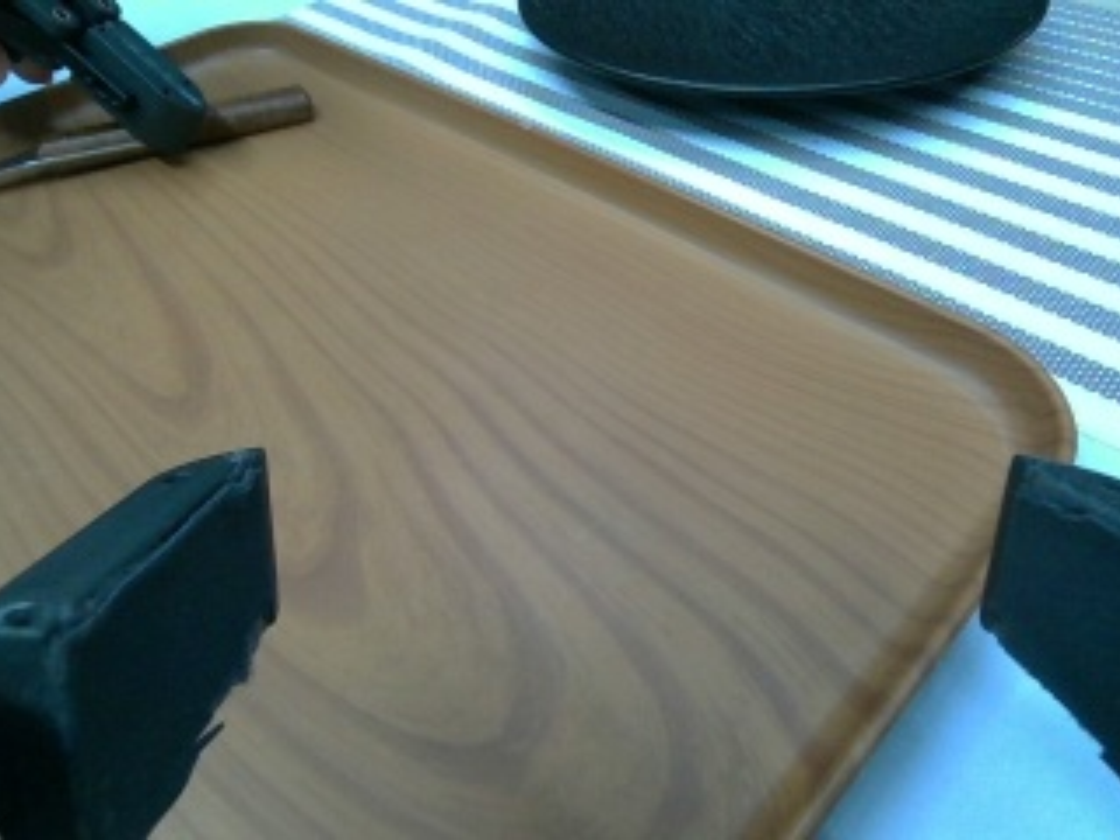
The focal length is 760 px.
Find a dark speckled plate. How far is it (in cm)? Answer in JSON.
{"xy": [726, 47], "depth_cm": 30.3}
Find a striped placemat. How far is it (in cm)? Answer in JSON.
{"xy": [1062, 190], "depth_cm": 23.9}
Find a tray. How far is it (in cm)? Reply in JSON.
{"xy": [638, 442], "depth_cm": 17.6}
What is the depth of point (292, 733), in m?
0.14
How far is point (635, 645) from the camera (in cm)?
14.3
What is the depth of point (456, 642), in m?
0.15
